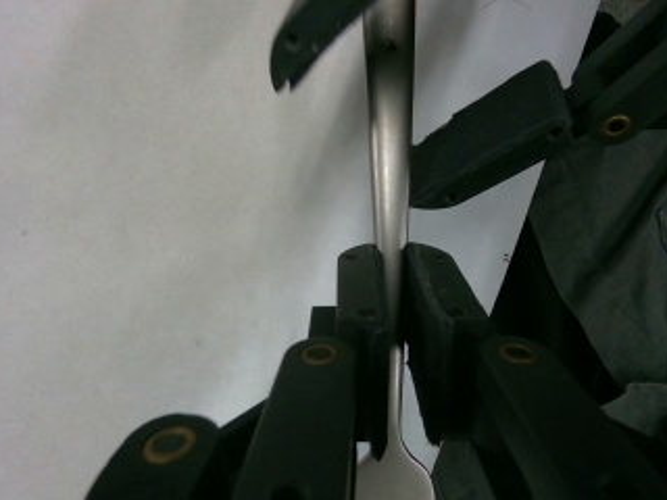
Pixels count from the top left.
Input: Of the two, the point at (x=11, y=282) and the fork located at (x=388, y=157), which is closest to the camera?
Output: The fork located at (x=388, y=157), it seems.
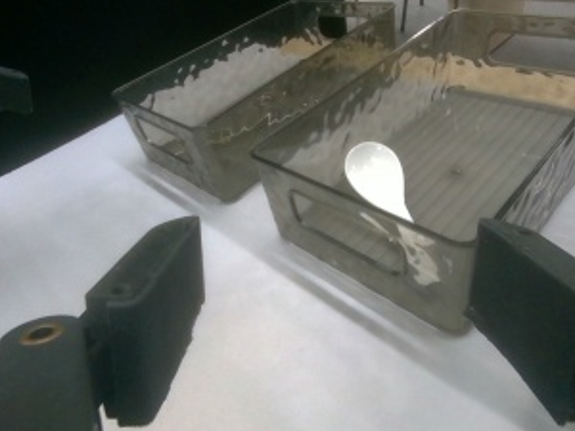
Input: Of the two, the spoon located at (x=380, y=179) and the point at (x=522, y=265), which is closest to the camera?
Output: The point at (x=522, y=265), it seems.
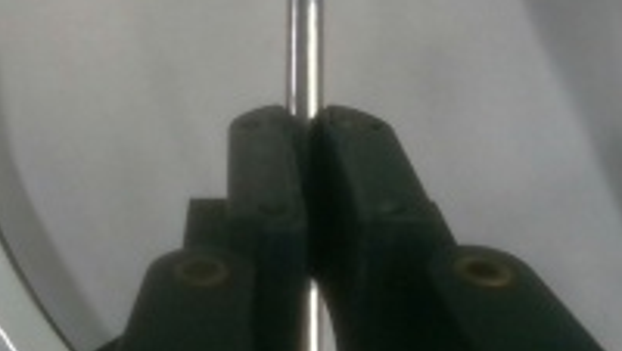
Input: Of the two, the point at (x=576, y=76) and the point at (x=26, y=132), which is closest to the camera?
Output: The point at (x=26, y=132), it seems.
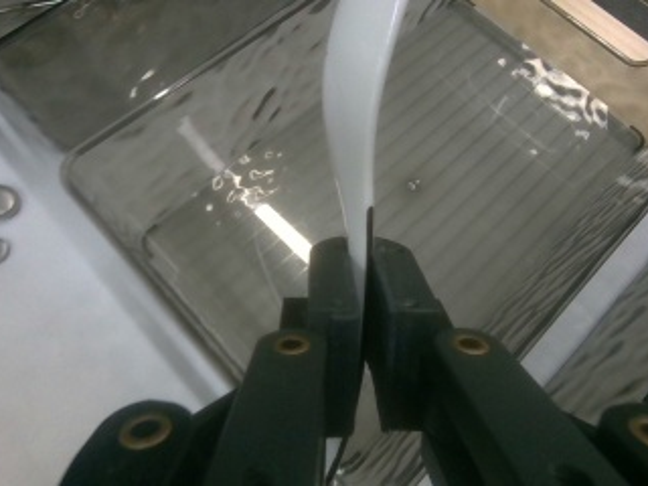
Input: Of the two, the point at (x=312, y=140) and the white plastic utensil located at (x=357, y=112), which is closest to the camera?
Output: The white plastic utensil located at (x=357, y=112), it seems.
